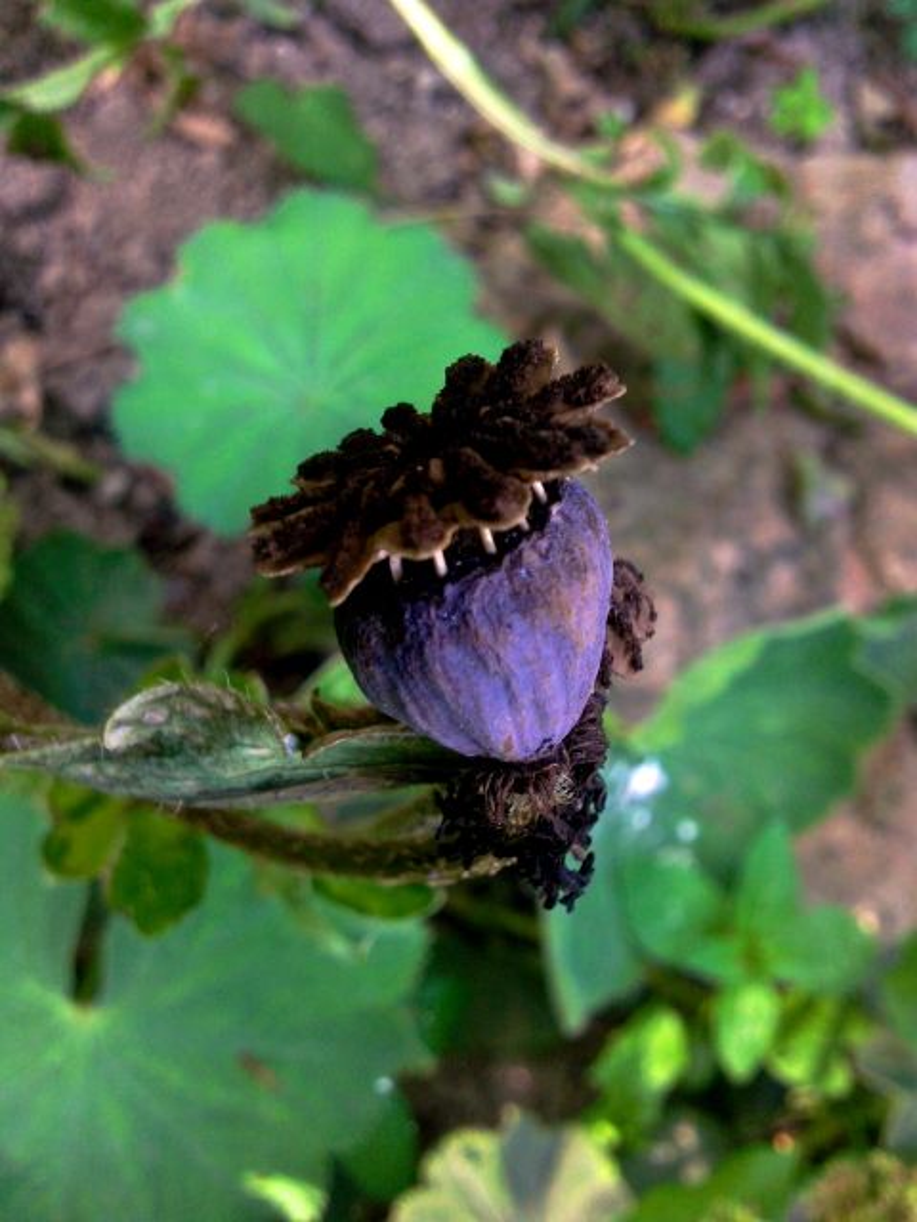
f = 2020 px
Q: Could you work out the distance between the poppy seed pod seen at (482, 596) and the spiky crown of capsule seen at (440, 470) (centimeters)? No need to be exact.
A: Roughly 1cm
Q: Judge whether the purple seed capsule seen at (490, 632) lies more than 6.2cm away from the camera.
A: Yes
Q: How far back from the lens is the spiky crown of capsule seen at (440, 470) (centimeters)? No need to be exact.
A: Roughly 14cm
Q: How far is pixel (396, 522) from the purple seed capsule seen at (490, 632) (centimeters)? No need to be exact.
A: Roughly 1cm
